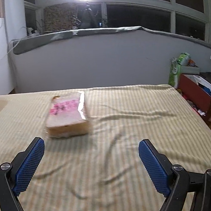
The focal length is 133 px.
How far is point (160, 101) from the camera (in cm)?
30.9
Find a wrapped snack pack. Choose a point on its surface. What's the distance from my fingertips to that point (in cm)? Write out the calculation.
Where the fingertips would meet: pixel (91, 140), depth: about 12.9 cm
Wrapped snack pack: pixel (67, 117), depth: about 23.6 cm
Ahead = object depth - fingertip depth = 23.6 - 12.9 = 10.7 cm
Right of the fingertips: about -4.2 cm
Down from the fingertips: about -1.2 cm
Straight-line distance = sqrt(ahead^2 + right^2 + down^2) = sqrt(10.7^2 + (-4.2)^2 + (-1.2)^2) = 11.6 cm
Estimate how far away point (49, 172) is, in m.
0.172
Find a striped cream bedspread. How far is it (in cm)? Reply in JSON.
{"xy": [132, 122], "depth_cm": 25.7}
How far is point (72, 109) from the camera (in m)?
0.251
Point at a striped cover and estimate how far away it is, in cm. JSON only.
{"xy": [132, 139], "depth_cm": 21.8}
